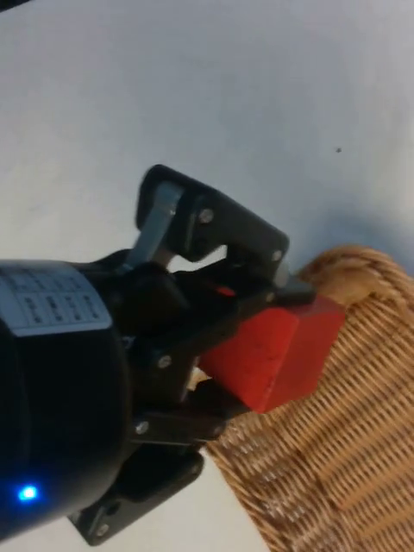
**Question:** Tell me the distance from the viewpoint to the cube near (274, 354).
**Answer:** Roughly 206 millimeters.

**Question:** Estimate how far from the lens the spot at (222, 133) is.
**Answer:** Roughly 417 millimeters.

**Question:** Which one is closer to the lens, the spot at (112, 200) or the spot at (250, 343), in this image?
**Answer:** The spot at (250, 343).

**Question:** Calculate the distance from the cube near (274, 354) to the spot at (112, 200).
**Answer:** Roughly 327 millimeters.

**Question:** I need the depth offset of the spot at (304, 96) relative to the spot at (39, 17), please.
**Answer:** Roughly -157 millimeters.

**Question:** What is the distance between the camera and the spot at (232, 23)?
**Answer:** Roughly 403 millimeters.

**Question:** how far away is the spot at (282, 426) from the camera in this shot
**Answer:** Roughly 393 millimeters.

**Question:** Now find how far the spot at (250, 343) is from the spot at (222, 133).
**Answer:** Roughly 249 millimeters.

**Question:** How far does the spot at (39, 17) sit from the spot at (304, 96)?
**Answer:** Roughly 312 millimeters.

